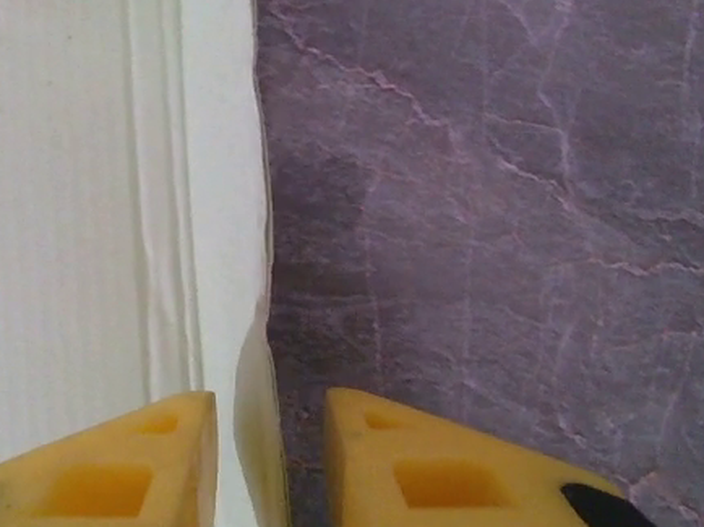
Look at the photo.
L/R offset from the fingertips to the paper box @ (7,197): left 50mm
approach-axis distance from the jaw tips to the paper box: 39mm
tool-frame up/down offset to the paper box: up 16mm
